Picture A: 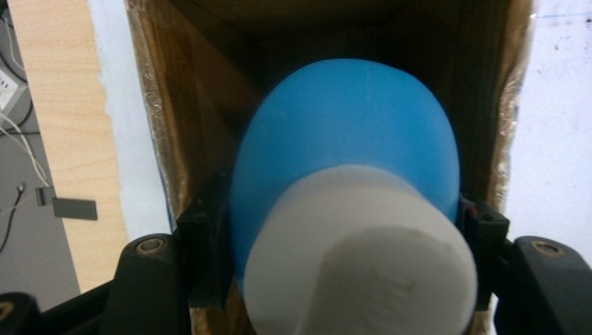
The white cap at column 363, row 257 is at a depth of 5.3 centimeters.
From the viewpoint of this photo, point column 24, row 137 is 105.5 centimeters away.
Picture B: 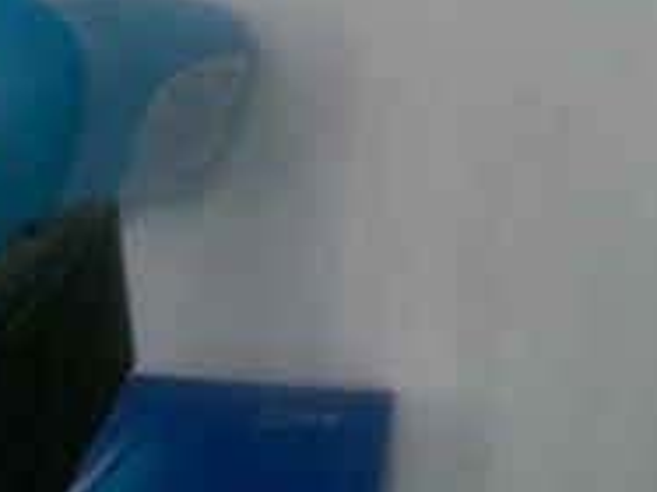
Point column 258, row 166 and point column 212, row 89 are 6.2 centimeters apart.
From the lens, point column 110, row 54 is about 17.7 centimeters away.
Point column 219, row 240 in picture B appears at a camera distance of 32.7 centimeters.
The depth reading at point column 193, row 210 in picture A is 7.7 centimeters.
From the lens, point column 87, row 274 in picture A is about 34.0 centimeters away.
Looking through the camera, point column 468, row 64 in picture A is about 9.8 centimeters away.
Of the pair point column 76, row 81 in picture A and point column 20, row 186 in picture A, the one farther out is point column 20, row 186 in picture A.
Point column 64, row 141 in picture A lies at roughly 29.9 centimeters from the camera.
